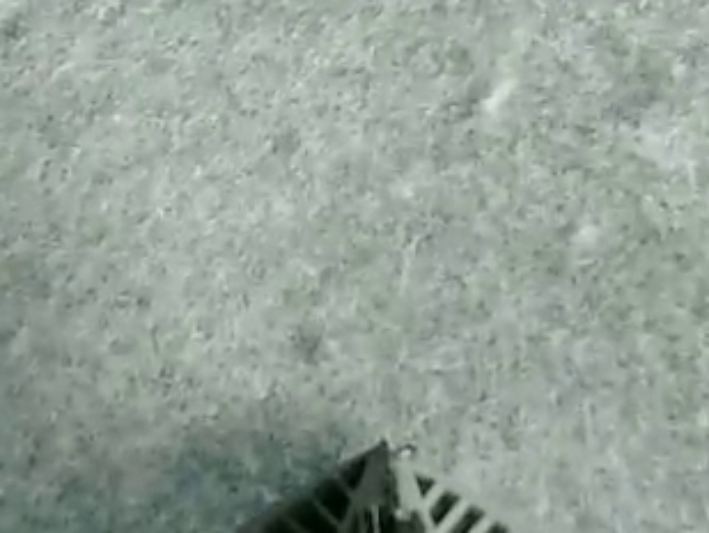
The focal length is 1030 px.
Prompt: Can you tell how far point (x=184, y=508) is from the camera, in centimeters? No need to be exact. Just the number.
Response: 16

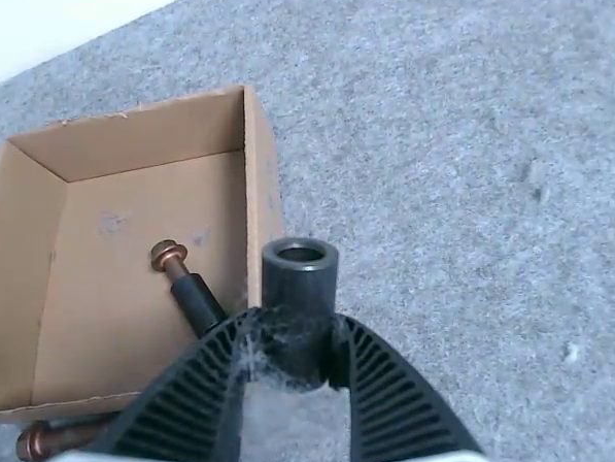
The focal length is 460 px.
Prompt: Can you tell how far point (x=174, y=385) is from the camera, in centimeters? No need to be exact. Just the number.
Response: 9

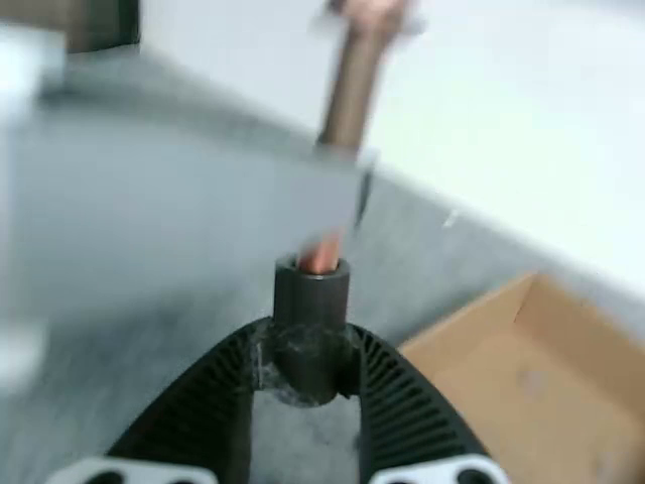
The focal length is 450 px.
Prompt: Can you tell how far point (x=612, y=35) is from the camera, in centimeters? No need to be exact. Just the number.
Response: 37

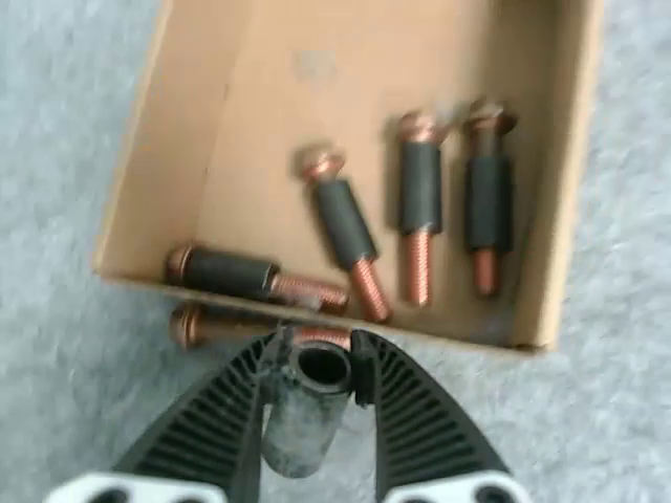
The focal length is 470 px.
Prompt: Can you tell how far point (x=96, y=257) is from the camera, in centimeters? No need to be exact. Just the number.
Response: 16

